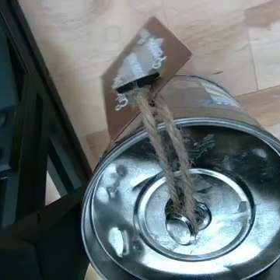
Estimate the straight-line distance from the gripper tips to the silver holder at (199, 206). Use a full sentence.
The silver holder at (199, 206) is located 31 millimeters from the end effector's fingertips.
